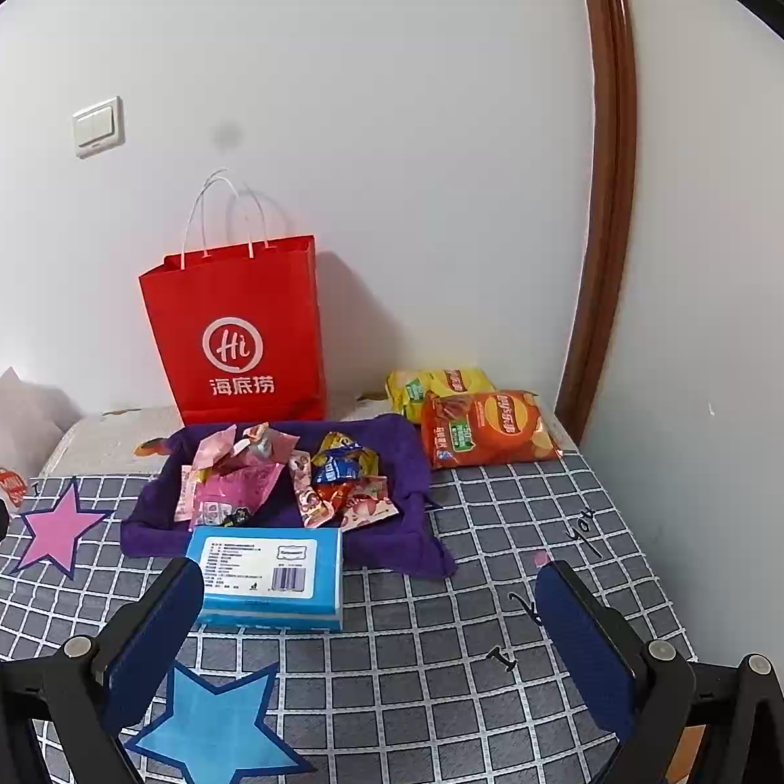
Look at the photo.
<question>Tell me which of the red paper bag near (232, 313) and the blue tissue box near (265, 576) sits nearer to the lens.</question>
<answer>The blue tissue box is the nearer one.</answer>
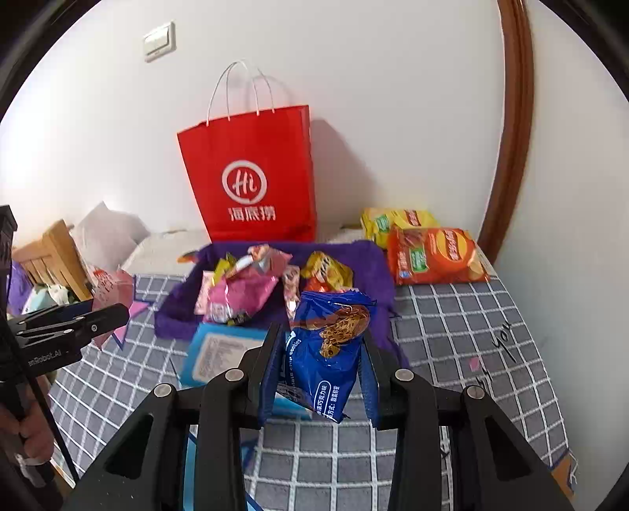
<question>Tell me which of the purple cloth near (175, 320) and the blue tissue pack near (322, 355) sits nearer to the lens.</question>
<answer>The blue tissue pack is the nearer one.</answer>
